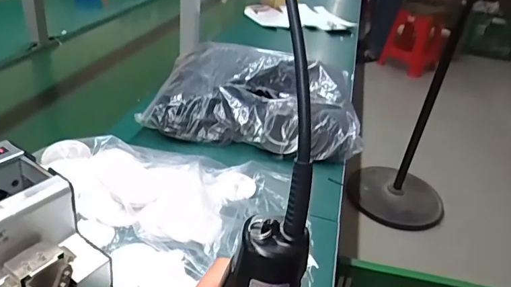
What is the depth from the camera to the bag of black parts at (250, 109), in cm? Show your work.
Opposite edges: (136, 114), (361, 150)
Real span across the line of sight ~ 47.6 cm
Span in the image = sqrt((361 - 136)**2 + (150 - 114)**2) = 228 px
Focal length ~ 420 px
Depth = focal length * real span / span in the image = 420 * 47.6 / 228 = 87.7 cm
